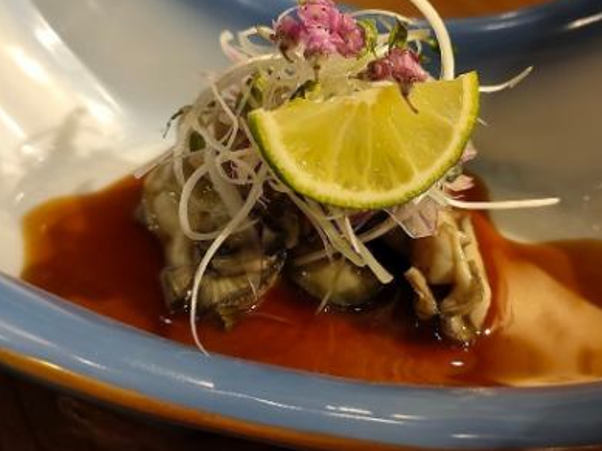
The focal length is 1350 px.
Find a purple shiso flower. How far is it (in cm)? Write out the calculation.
Pixel: (319, 30)
Endpoints: (274, 25), (364, 37)
Size in the image = √((364 - 274)² + (37 - 25)²) = 91 px
True size ≈ 1.8 cm
Depth = focal length · true size / size in the image = 1350 · 1.8 / 91 = 26.7 cm
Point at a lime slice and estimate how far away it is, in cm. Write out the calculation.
Pixel: (369, 141)
Endpoints: (265, 158), (474, 123)
Size in the image = √((474 - 265)² + (158 - 123)²) = 212 px
True size ≈ 4.0 cm
Depth = focal length · true size / size in the image = 1350 · 4.0 / 212 = 25.5 cm
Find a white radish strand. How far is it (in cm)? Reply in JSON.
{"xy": [427, 16], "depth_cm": 28.6}
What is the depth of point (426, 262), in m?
0.276
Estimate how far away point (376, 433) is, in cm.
20.9
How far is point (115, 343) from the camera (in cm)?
21.9
